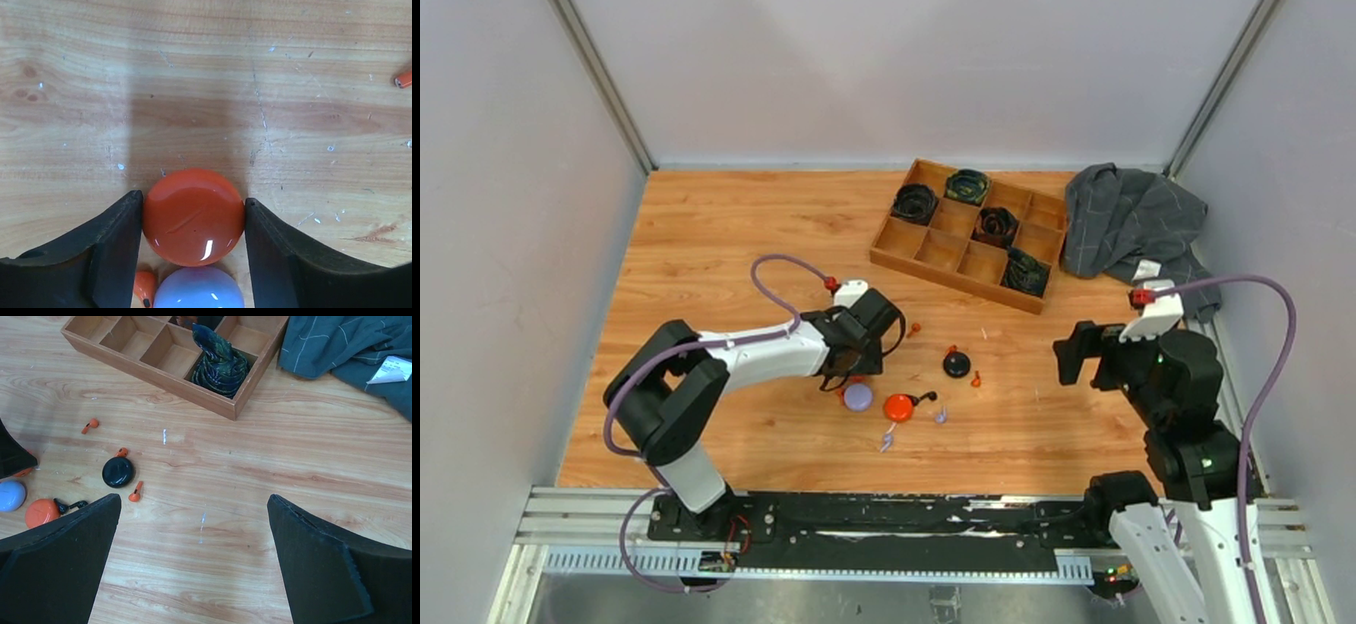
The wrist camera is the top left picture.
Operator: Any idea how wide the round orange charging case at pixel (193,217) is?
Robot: 4.6 centimetres.
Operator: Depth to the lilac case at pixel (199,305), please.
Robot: 15.1 centimetres.
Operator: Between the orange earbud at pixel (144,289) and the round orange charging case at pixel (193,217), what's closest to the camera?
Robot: The round orange charging case.
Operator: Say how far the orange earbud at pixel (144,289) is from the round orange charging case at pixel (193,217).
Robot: 5.8 centimetres.
